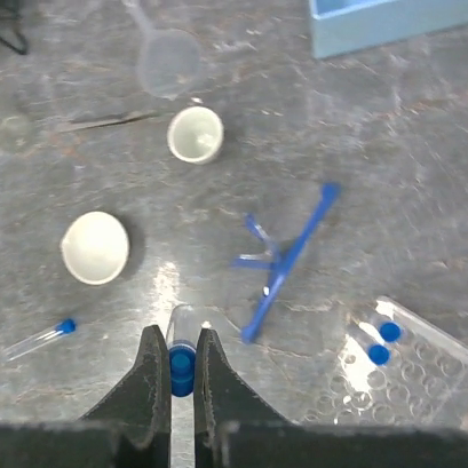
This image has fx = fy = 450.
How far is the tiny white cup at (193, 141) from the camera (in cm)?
36.2
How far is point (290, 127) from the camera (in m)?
0.39
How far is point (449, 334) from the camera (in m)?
0.35
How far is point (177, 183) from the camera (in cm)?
40.9
